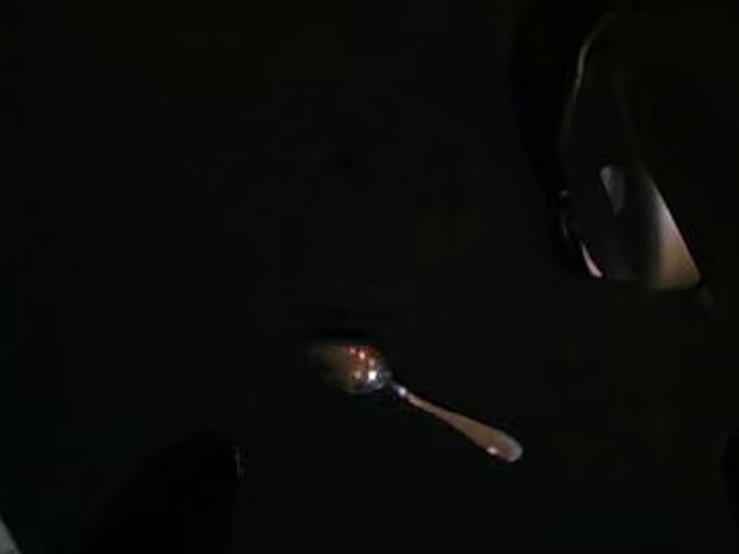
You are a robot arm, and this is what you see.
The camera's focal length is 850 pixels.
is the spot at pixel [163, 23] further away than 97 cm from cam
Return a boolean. false
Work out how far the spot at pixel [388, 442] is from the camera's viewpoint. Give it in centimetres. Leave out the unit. 50.6
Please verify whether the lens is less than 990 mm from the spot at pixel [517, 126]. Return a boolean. true
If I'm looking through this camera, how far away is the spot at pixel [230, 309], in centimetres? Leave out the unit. 48.5
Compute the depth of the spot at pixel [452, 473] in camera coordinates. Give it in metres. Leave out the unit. 0.513
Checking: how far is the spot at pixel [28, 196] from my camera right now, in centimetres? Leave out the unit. 47.2
